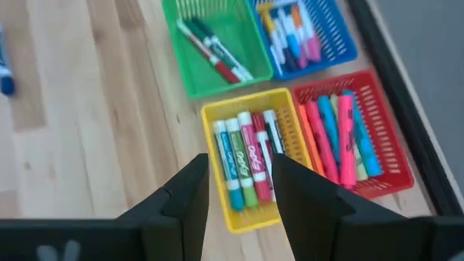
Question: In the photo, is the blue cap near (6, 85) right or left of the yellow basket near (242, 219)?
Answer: left

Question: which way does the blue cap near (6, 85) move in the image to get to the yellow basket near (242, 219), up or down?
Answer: down

